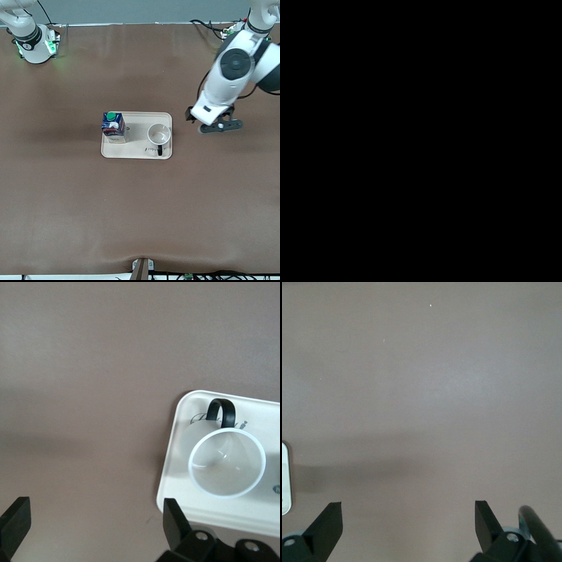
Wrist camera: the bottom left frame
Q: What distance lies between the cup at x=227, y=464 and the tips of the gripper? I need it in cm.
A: I'd put it at 27.4 cm.
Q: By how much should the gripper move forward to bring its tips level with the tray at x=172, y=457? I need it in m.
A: It's 0.205 m.
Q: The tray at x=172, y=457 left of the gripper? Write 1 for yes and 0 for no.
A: 0
